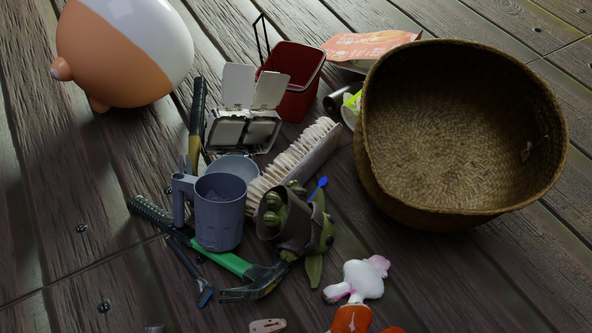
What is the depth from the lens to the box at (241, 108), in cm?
79.4
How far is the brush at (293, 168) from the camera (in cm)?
79.1
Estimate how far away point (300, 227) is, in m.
0.650
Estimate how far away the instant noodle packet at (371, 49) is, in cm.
98.5
